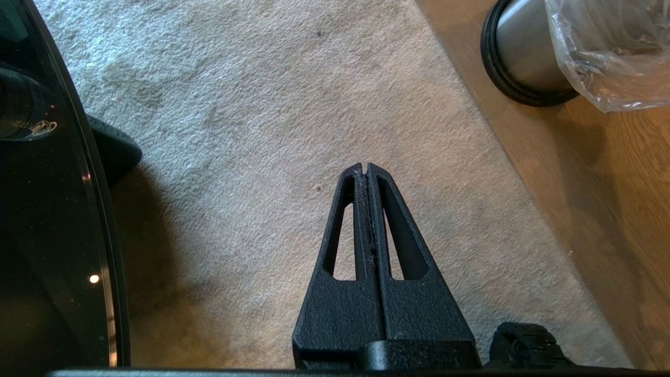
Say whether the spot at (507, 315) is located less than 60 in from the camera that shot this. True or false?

true

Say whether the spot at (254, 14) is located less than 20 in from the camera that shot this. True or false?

false

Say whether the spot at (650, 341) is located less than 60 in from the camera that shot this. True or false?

true

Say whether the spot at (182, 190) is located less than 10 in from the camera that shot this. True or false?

false

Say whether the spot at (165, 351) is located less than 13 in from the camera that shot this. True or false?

false

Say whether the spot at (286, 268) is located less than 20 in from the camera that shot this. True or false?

false

